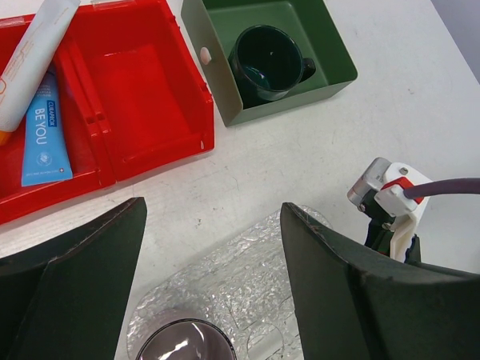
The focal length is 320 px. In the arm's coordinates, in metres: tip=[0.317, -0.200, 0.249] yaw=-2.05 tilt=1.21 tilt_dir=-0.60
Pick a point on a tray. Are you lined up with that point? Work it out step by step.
Tray: at (221, 7)
Spot straight below the gripper: (158, 243)
Error right in the image ≈ 0.064 m
Error up in the image ≈ 0.340 m
Image right, in the arm's axes = (cos(yaw), sin(yaw)) = (cos(-2.05), sin(-2.05)) = (-0.461, -0.887)
Image up, in the arm's axes = (-sin(yaw), cos(yaw)) = (0.887, -0.461)
Move = error right * image right + error up * image up = 0.064 * (-0.461, -0.887) + 0.340 * (0.887, -0.461) = (0.272, -0.214) m
Target = tip + move = (0.317, -0.200) + (0.272, -0.214) = (0.589, -0.414) m
Length of the move = sqrt(0.272^2 + (-0.214)^2) = 0.346 m
Lined up (within 0.02 m)? 0.346 >= 0.02, so no
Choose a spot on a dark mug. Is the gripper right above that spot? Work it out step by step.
Dark mug: at (267, 63)
Spot straight below the gripper: (158, 243)
Error right in the image ≈ 0.122 m
Error up in the image ≈ 0.234 m
Image right, in the arm's axes = (cos(yaw), sin(yaw)) = (cos(-2.05), sin(-2.05)) = (-0.461, -0.887)
Image up, in the arm's axes = (-sin(yaw), cos(yaw)) = (0.887, -0.461)
Move = error right * image right + error up * image up = 0.122 * (-0.461, -0.887) + 0.234 * (0.887, -0.461) = (0.151, -0.216) m
Target = tip + move = (0.317, -0.200) + (0.151, -0.216) = (0.468, -0.416) m
Length of the move = sqrt(0.151^2 + (-0.216)^2) = 0.264 m
Lined up (within 0.02 m)? 0.264 >= 0.02, so no
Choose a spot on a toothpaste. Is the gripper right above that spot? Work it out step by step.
Toothpaste: at (13, 94)
Spot straight below the gripper: (158, 243)
Error right in the image ≈ -0.156 m
Error up in the image ≈ 0.132 m
Image right, in the arm's axes = (cos(yaw), sin(yaw)) = (cos(-2.05), sin(-2.05)) = (-0.461, -0.887)
Image up, in the arm's axes = (-sin(yaw), cos(yaw)) = (0.887, -0.461)
Move = error right * image right + error up * image up = -0.156 * (-0.461, -0.887) + 0.132 * (0.887, -0.461) = (0.189, 0.078) m
Target = tip + move = (0.317, -0.200) + (0.189, 0.078) = (0.506, -0.122) m
Length of the move = sqrt(0.189^2 + 0.078^2) = 0.204 m
Lined up (within 0.02 m)? 0.204 >= 0.02, so no
